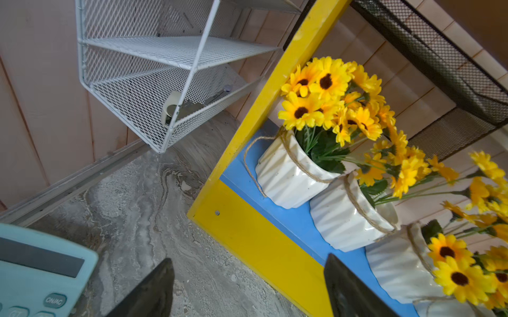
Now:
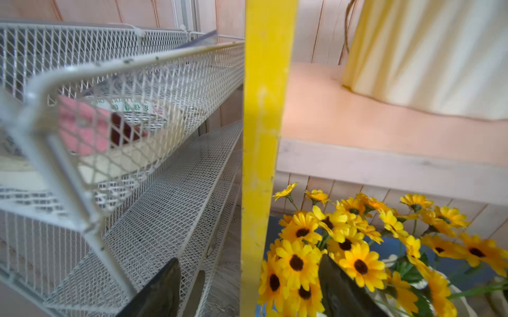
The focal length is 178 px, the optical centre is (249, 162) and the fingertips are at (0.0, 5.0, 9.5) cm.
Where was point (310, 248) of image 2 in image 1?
[344, 71]
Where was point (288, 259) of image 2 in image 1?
[321, 76]
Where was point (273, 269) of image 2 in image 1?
[308, 75]
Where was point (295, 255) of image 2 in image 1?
[329, 74]
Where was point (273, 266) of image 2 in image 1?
[310, 73]
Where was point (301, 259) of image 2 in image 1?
[332, 81]
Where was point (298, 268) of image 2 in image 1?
[325, 87]
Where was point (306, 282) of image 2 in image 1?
[326, 99]
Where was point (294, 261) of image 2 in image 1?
[325, 80]
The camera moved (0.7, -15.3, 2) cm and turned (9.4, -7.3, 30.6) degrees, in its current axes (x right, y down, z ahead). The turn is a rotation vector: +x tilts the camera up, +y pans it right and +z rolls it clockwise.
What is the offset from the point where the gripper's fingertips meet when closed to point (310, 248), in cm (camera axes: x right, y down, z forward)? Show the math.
In image 1: (344, 71)
Lens distortion: small
With the camera's turn undone = (344, 71) rotated by (-9.4, 7.3, -30.6) degrees = (312, 61)
Parallax in y = 61 - 248 = -187 px
Pixels from centre = 61 - 162 = -101 px
Depth = (focal length × move down - pixels from centre × move ahead) / parallax = (178 × (-15.3) - (-101) × 2) / (-187) = (-2723.4 - (-202)) / (-187) = -2521.4 / (-187) = 13.5 cm
Right of the camera ≈ 4.6 cm
Down from the camera ≈ 6.1 cm
From the fingertips = (right, down, depth) - fingertips = (4.6, 6.1, 13.5) - (0.0, 5.0, 9.5) = (4.6, 1.1, 4.0) cm
Between the fingers? no
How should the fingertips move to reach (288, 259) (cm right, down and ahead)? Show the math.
In image 1: (321, 76)
Lens distortion: small
With the camera's turn undone = (321, 76) rotated by (-9.4, 7.3, -30.6) degrees = (295, 77)
Parallax in y = 77 - 259 = -182 px
Pixels from centre = 77 - 162 = -85 px
Depth = (focal length × move down - pixels from centre × move ahead) / parallax = (178 × (-15.3) - (-85) × 2) / (-182) = (-2723.4 - (-170)) / (-182) = -2553.4 / (-182) = 14.0 cm
Right of the camera ≈ 3.1 cm
Down from the camera ≈ 7.2 cm
From the fingertips = (right, down, depth) - fingertips = (3.1, 7.2, 14.0) - (0.0, 5.0, 9.5) = (3.1, 2.2, 4.5) cm
Between the fingers? no
